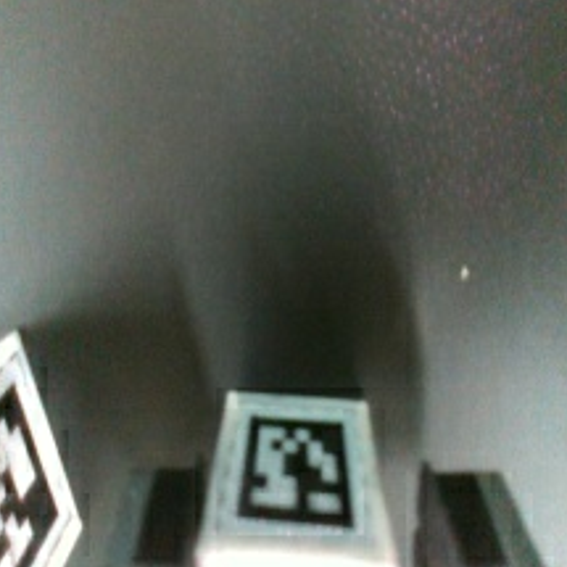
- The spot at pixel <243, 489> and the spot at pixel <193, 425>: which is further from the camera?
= spot at pixel <193, 425>
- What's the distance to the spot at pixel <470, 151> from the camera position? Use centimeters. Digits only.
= 8.0
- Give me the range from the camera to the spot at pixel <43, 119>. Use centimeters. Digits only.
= 8.3
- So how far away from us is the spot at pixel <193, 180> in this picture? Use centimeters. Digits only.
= 8.4
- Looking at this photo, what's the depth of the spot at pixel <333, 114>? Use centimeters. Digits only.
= 8.0
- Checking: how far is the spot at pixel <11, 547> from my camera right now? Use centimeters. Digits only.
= 7.8
